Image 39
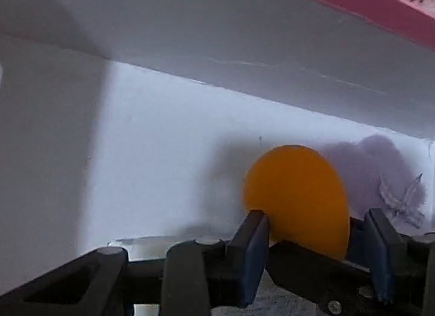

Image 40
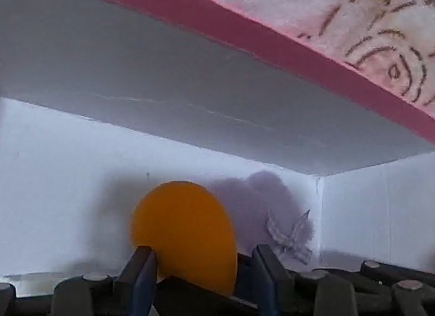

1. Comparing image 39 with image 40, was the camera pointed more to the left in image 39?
yes
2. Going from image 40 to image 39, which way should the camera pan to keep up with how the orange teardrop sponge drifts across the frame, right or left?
right
